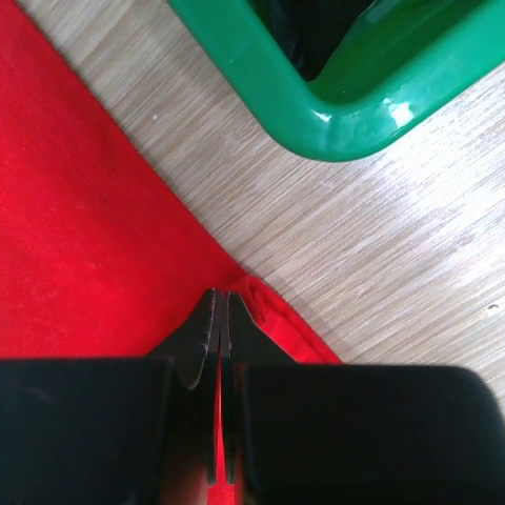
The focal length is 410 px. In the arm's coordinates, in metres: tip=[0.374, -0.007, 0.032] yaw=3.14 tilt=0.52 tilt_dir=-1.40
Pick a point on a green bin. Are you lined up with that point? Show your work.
Green bin: pixel (311, 100)
Where the gripper would land: (226, 282)
Error right in the image ≈ 0.023 m
Error up in the image ≈ 0.069 m
Image right, in the arm's axes = (cos(yaw), sin(yaw)) = (cos(3.14), sin(3.14)) = (-1.000, 0.002)
Image up, in the arm's axes = (-sin(yaw), cos(yaw)) = (-0.002, -1.000)
Move = error right × image right + error up × image up = 0.023 × (-1.000, 0.002) + 0.069 × (-0.002, -1.000) = (-0.023, -0.069) m
Goal = tip + move = (0.374, -0.007) + (-0.023, -0.069) = (0.351, -0.076) m
Distance to move = √((-0.023)² + (-0.069)²) = 0.073 m
Lined up (within 0.02 m)? 0.073 ≥ 0.02, so no
